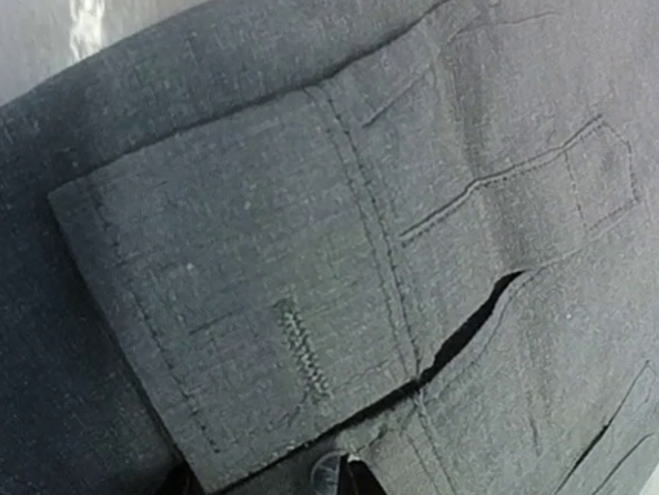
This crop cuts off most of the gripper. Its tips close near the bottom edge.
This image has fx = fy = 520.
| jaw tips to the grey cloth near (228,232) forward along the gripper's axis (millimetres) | 19 |
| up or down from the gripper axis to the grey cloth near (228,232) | up |
